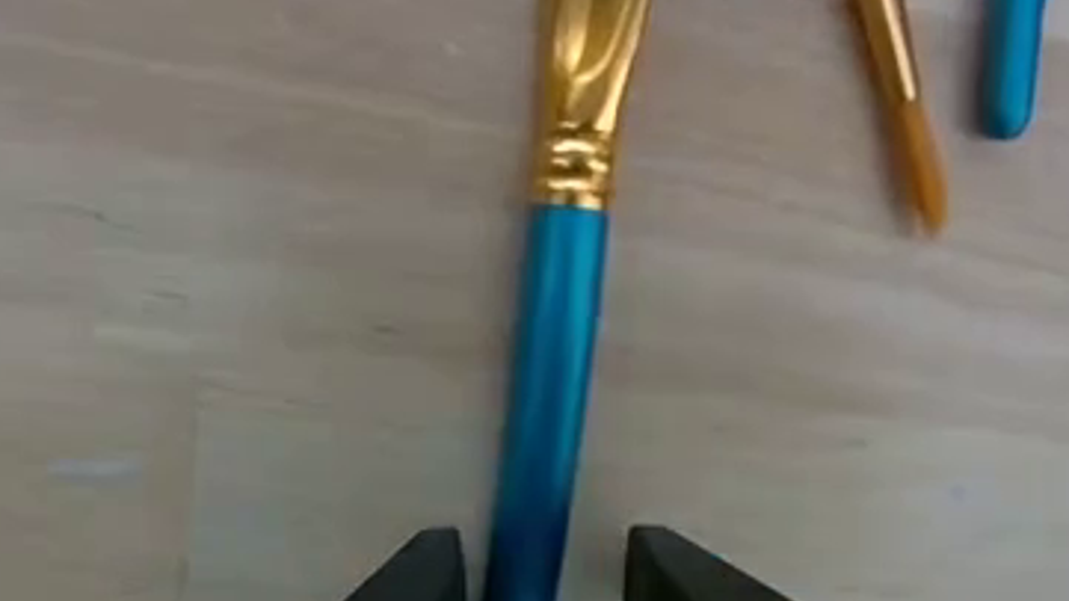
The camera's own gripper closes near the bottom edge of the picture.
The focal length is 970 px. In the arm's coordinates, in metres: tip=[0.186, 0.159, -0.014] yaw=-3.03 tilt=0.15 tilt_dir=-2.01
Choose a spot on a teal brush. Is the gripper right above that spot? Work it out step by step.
Teal brush: pixel (546, 336)
Going straight down, the gripper lands at: (562, 578)
Offset right in the image ~ -0.003 m
Offset up in the image ~ 0.028 m
Image right, in the arm's axes = (cos(yaw), sin(yaw)) = (cos(-3.03), sin(-3.03)) = (-0.994, -0.111)
Image up, in the arm's axes = (-sin(yaw), cos(yaw)) = (0.111, -0.994)
Move = offset right * image right + offset up * image up = -0.003 * (-0.994, -0.111) + 0.028 * (0.111, -0.994) = (0.006, -0.027) m
Target = tip + move = (0.186, 0.159) + (0.006, -0.027) = (0.192, 0.132) m
Distance to move = sqrt(0.006**2 + (-0.027)**2) = 0.028 m
Lined up (within 0.02 m)? 0.028 >= 0.02, so no
